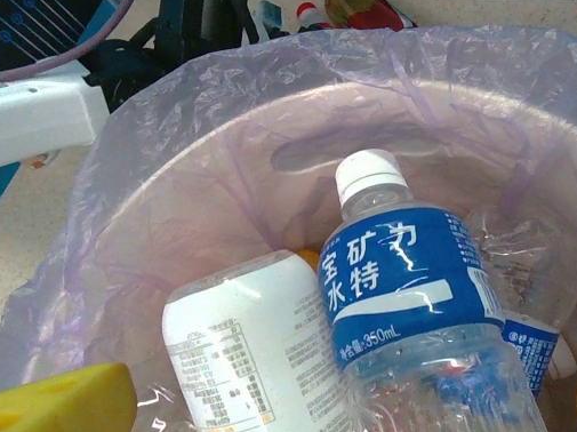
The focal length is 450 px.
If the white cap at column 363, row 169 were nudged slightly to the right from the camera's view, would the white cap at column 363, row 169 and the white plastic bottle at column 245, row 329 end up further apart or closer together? further apart
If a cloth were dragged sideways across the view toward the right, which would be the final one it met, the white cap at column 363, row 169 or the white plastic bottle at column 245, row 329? the white cap
